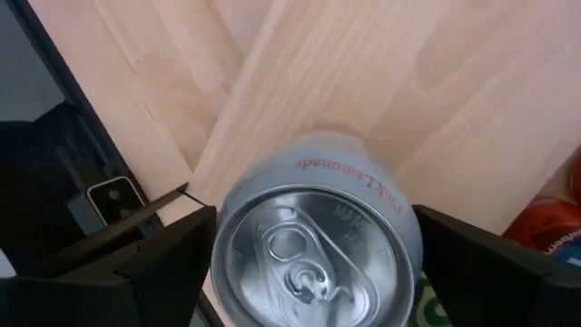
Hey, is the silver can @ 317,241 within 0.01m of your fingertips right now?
nope
